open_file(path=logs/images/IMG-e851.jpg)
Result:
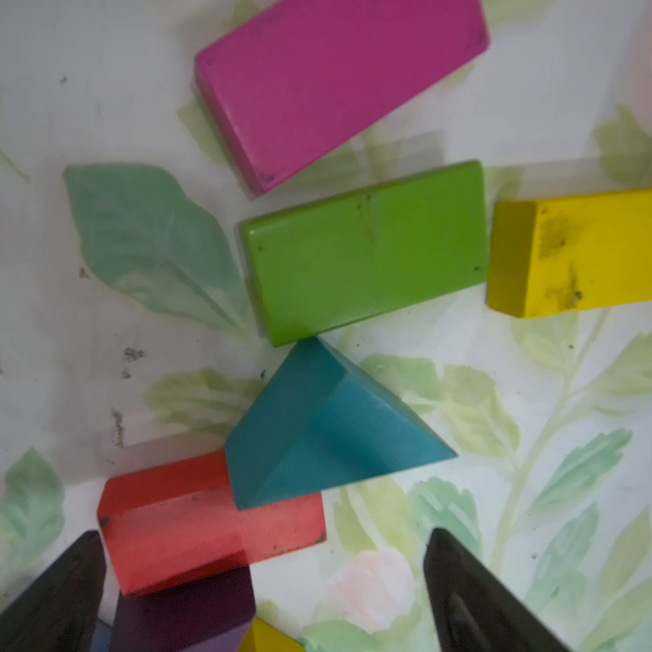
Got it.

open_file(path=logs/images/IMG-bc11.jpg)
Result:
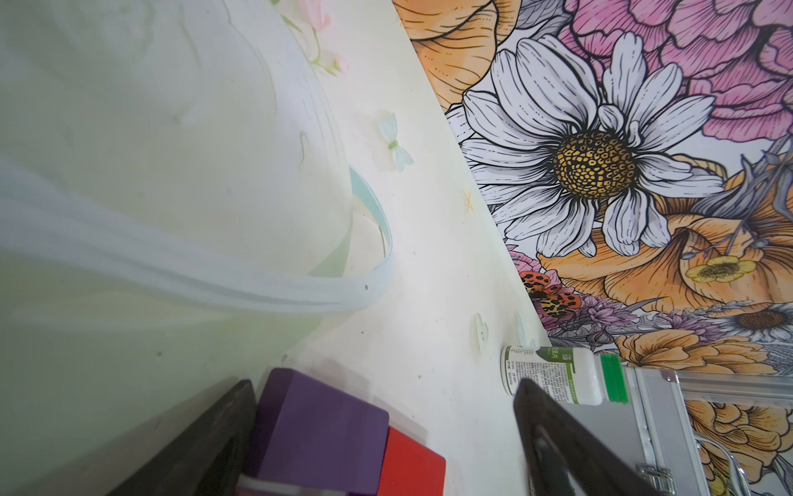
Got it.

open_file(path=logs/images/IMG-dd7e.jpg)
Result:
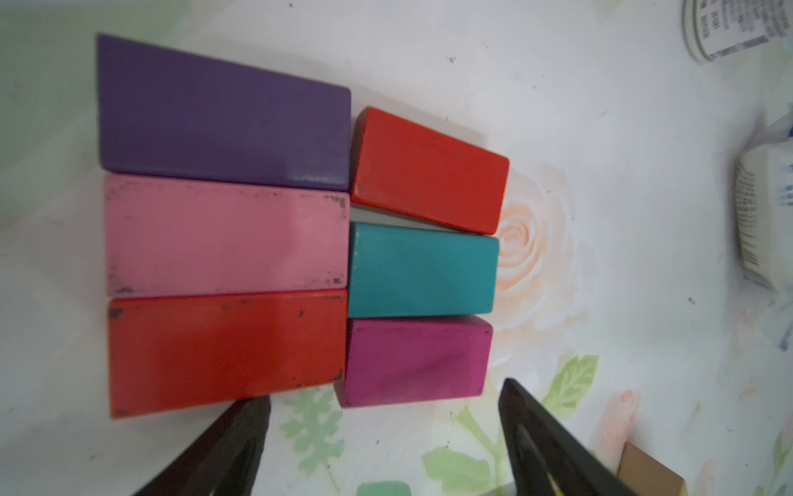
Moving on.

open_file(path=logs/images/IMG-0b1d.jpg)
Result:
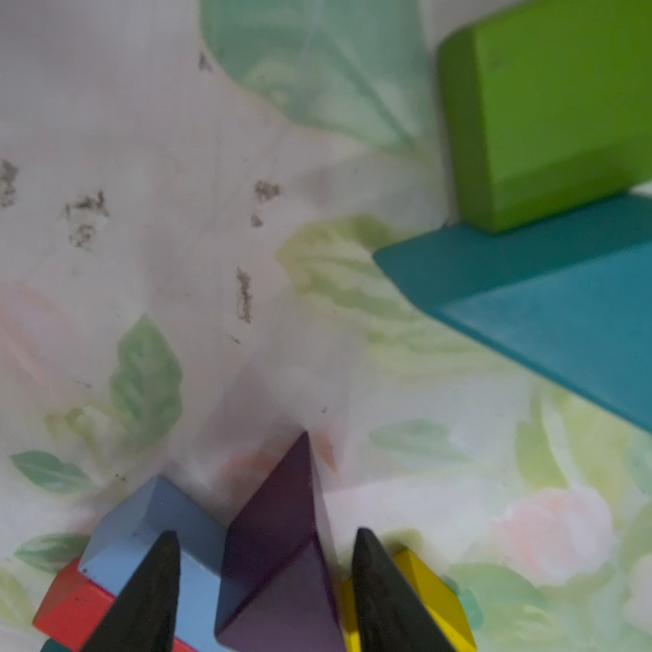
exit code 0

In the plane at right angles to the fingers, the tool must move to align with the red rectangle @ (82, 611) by 2.1 in left and 1.0 in down.
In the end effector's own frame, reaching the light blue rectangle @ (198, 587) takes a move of 0.7 in left, 0.6 in down and 0.1 in forward.
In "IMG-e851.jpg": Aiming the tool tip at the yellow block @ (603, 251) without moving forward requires 3.6 in right and 2.3 in up.
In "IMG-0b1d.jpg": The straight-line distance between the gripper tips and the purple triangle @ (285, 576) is 0.7 in.
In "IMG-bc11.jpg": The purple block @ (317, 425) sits 1.1 in from the gripper's fingertips.
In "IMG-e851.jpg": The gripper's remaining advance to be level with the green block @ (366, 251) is 1.2 in.
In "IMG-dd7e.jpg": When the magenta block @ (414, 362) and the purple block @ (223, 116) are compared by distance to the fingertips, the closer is the magenta block.
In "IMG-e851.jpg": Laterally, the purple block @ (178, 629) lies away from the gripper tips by 0.9 in left.
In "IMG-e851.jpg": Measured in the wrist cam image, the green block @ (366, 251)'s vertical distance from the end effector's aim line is 2.4 in up.
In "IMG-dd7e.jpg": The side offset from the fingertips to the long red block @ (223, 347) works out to 1.8 in left.
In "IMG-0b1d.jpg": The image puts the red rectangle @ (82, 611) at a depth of 4.3 in.
